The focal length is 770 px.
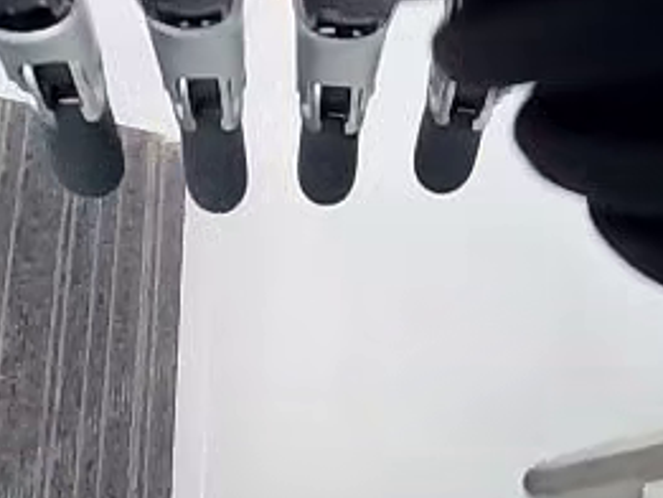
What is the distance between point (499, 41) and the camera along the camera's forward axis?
62mm

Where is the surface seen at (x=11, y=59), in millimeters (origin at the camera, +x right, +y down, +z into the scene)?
(-52, -31, 133)

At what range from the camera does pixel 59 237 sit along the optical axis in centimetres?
66.3

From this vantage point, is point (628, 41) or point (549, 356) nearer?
point (628, 41)

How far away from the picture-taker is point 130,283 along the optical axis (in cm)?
67.3

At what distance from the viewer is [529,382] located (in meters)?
0.268

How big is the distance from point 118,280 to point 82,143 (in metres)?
0.531

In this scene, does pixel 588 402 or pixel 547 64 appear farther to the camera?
pixel 588 402

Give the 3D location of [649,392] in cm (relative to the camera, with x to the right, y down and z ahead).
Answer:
(9.1, 4.1, 21.2)

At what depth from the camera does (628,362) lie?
0.733ft

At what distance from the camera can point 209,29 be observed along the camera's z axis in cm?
15.0

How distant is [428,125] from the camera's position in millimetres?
159

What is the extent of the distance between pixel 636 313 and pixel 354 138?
4.09 inches

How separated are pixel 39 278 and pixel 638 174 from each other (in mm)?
640

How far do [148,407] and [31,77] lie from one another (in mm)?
540

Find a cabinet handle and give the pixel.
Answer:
(638, 471)

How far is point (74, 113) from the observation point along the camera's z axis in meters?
0.149
